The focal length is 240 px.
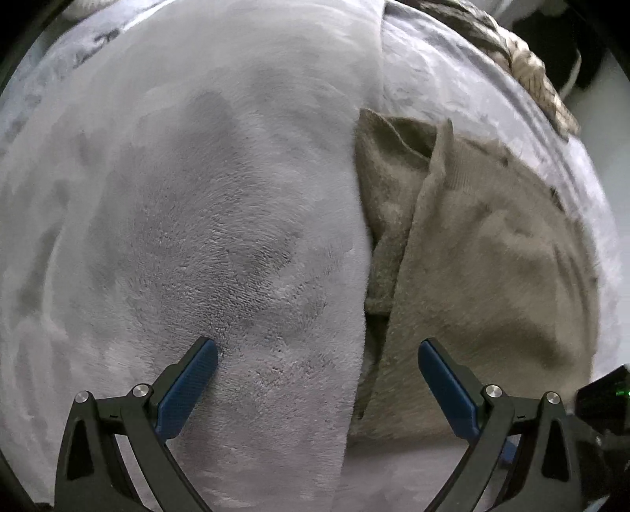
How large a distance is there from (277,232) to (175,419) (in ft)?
0.305

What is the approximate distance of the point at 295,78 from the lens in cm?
13.7

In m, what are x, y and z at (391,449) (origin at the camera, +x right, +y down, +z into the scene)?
(0.045, 0.107, 0.111)

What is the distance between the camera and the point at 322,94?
142mm

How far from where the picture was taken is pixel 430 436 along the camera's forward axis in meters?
0.108

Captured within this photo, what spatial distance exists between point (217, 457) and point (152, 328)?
0.070 m

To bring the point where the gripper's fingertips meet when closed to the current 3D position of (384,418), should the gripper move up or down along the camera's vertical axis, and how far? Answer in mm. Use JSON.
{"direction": "down", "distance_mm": 46}

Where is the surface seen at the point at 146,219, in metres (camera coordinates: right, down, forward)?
(-0.088, -0.026, 0.103)

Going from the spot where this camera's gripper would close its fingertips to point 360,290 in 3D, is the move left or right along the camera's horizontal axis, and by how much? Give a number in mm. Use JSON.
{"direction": "right", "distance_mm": 23}

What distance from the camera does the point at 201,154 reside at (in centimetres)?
11.4

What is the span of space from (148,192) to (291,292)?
96 mm

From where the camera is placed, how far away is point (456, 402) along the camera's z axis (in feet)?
0.214

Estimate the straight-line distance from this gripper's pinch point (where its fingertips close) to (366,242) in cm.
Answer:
5.7

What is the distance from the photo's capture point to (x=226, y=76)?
12.3 cm

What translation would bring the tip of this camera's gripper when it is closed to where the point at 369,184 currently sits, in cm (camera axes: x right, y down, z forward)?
(3.3, -8.6, 1.1)

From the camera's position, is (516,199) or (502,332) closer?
(502,332)

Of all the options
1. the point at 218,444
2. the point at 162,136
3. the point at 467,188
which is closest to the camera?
the point at 218,444

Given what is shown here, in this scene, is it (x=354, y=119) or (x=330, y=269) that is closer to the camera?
(x=330, y=269)

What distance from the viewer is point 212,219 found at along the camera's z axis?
11.0 centimetres

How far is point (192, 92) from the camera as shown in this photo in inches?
4.63

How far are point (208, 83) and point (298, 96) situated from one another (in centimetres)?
6.5

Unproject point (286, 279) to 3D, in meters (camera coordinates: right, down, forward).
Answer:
(-0.013, 0.005, 0.113)

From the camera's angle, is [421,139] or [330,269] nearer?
[330,269]

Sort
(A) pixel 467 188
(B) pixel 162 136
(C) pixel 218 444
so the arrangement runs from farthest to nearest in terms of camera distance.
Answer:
(A) pixel 467 188, (B) pixel 162 136, (C) pixel 218 444

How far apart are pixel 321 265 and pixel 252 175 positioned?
0.060 meters

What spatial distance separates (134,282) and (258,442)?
0.098m

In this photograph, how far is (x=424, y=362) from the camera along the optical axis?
96 mm
